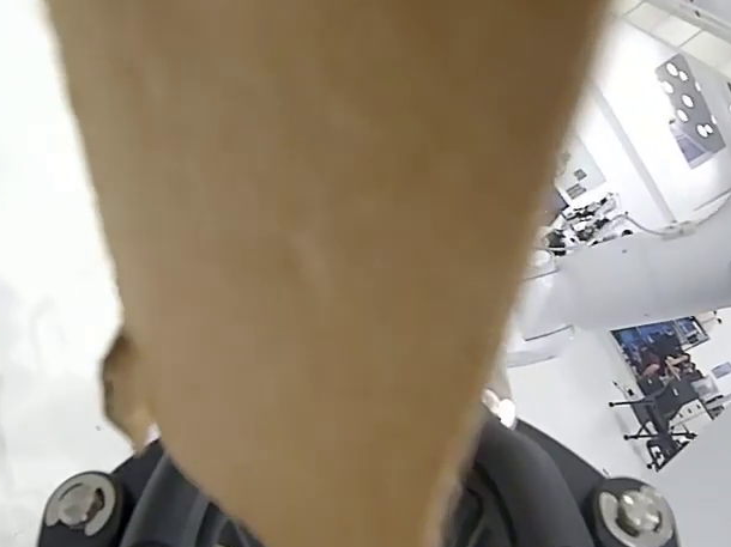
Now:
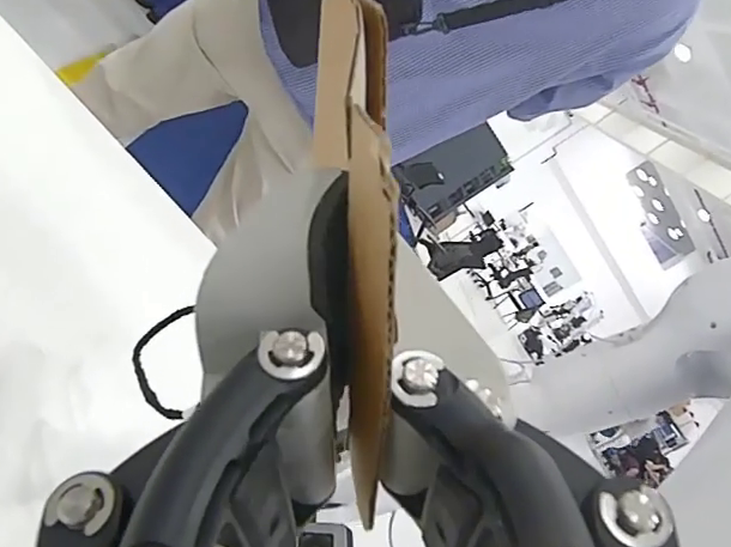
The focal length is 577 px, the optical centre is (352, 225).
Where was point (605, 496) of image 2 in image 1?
on the gripper
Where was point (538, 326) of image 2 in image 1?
[561, 229]
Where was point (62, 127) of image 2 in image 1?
[23, 33]
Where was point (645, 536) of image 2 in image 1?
on the gripper
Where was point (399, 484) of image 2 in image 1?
on the gripper
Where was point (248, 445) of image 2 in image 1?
on the gripper
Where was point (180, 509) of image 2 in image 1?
on the gripper
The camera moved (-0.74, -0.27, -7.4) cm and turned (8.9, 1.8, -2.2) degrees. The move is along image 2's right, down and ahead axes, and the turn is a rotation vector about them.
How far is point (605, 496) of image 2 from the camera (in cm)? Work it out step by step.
Match in image 1: it moves with the camera, so can't triangulate
Depth ≈ 7.3 cm
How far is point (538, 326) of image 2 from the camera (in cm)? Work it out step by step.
Match in image 1: (561, 229)
Lens distortion: small
With the camera's turn undone = (561, 229) rotated by (-8.9, -1.8, 2.2) degrees = (541, 327)
Disparity in x = 541 - 538 = 3 px, too small to triangulate
Depth ≈ 605.7 cm
